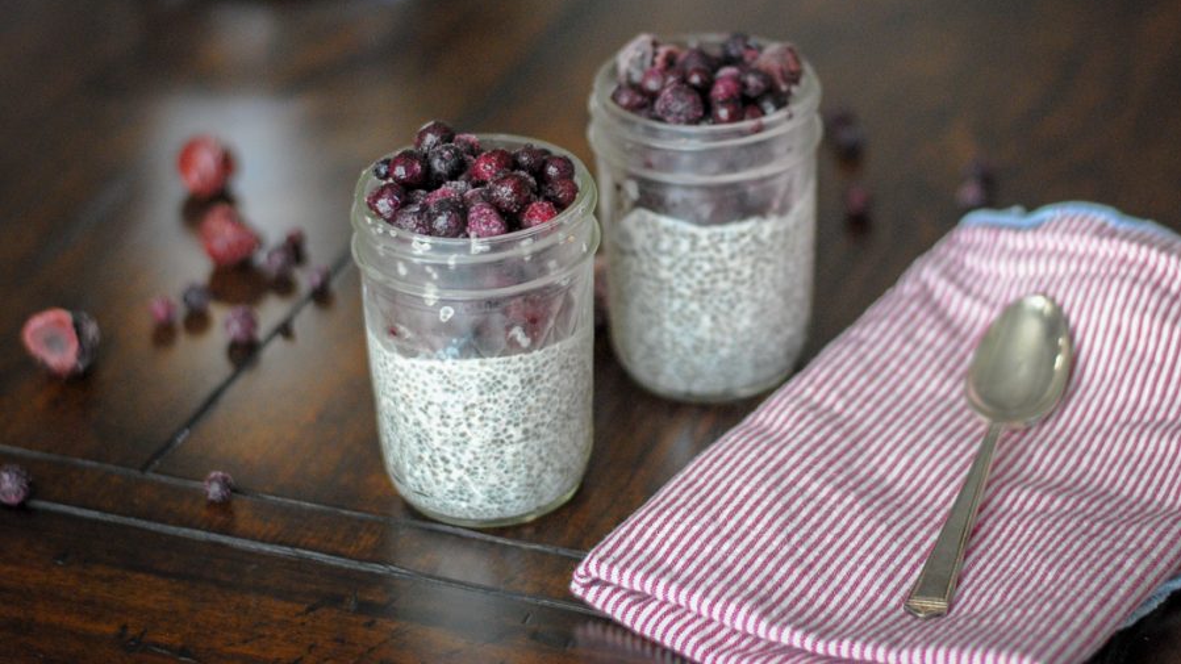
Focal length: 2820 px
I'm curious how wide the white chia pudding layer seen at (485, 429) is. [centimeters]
6.4 cm.
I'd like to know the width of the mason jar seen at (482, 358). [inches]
2.6 in.
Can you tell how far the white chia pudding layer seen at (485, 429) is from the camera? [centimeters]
84.2 cm.
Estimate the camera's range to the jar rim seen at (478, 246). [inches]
32.0 in.
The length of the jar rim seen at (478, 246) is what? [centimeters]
7.0 cm.
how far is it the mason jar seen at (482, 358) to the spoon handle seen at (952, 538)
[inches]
5.8 in.
